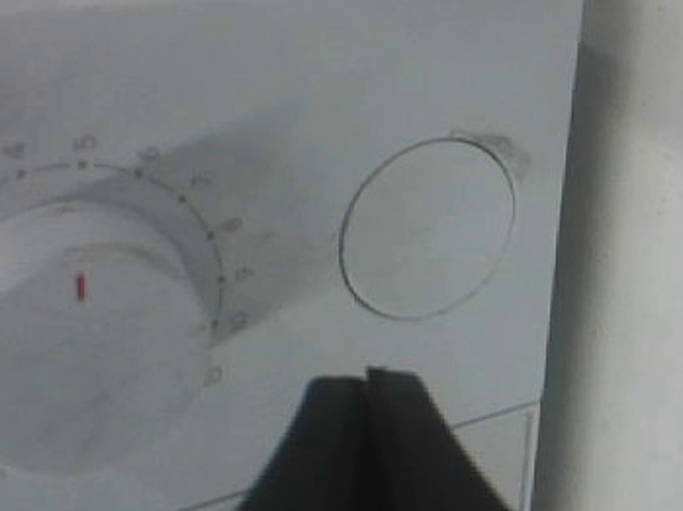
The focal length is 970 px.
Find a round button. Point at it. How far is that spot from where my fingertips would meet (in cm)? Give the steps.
Where the fingertips would meet: at (362, 447), depth ≈ 12.0 cm
Round button: at (427, 226), depth ≈ 17.4 cm
Forward = object depth − fingertip depth = 17.4 − 12.0 = 5.4 cm
Right of the fingertips ≈ 1.2 cm
Down from the fingertips ≈ -2.5 cm
Distance = √(forward² + right² + down²) = √(5.4² + 1.2² + (-2.5)²) = 6.1 cm
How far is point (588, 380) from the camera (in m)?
0.22
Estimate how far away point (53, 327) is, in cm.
13.4
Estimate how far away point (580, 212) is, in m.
0.21
